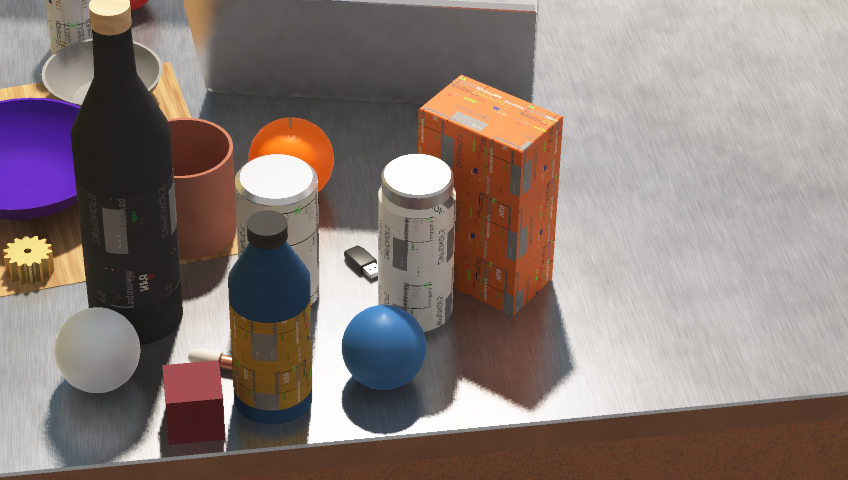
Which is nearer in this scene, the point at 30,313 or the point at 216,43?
the point at 30,313

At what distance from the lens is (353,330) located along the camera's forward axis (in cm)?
171.0

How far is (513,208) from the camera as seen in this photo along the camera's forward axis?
5.719 ft

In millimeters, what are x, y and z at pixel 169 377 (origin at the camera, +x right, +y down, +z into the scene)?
(-194, 105, 1683)

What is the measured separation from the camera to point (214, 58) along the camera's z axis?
6.508 feet

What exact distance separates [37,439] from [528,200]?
16.76 inches

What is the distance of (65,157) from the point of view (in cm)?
195.6

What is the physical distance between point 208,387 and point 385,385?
139mm

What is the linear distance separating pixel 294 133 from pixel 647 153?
32.8 cm

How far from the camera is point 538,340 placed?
178.9cm

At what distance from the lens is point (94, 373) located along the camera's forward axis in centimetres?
169.2

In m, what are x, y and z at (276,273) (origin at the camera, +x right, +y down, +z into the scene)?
(-0.109, 0.025, 1.627)

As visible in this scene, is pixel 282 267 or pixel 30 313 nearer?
pixel 282 267

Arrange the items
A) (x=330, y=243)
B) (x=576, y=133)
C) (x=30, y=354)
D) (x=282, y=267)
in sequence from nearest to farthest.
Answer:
1. (x=282, y=267)
2. (x=30, y=354)
3. (x=330, y=243)
4. (x=576, y=133)

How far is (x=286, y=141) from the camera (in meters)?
1.883

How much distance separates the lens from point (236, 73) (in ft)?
6.592

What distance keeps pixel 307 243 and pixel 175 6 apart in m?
0.482
